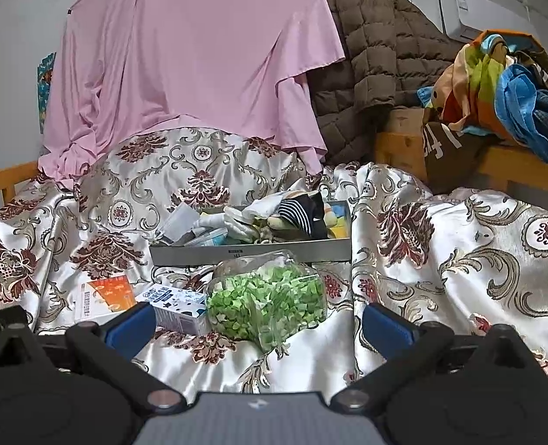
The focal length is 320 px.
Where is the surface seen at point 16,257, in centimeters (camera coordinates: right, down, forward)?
(-42.2, 5.6, 40.6)

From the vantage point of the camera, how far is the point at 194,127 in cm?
98.9

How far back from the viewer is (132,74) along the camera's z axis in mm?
1159

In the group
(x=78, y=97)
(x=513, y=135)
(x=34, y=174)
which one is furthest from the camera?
(x=78, y=97)

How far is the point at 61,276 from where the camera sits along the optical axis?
47.0 cm

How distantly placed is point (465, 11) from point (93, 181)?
185.3cm

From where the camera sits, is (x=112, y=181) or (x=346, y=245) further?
(x=112, y=181)

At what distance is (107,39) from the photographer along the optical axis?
1.092 meters

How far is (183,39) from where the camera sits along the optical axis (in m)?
1.150

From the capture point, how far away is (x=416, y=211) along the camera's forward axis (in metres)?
0.511

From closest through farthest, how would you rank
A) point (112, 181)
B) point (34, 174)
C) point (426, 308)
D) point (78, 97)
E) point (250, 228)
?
point (426, 308), point (250, 228), point (112, 181), point (34, 174), point (78, 97)

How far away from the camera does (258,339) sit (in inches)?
13.26

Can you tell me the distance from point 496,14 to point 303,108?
1.477 meters

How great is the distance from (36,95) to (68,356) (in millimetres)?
1625

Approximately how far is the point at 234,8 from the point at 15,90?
3.687ft

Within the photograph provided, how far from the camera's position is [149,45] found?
3.672ft

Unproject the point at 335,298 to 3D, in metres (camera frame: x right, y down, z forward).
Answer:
(0.081, 0.098, 0.409)

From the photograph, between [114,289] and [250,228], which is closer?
[114,289]

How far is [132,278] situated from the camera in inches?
19.88

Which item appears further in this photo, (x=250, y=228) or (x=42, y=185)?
(x=42, y=185)

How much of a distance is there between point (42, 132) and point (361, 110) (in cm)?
137.3

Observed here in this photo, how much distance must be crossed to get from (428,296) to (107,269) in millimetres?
514

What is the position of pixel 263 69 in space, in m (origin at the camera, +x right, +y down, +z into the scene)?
(-0.040, -0.630, 1.230)
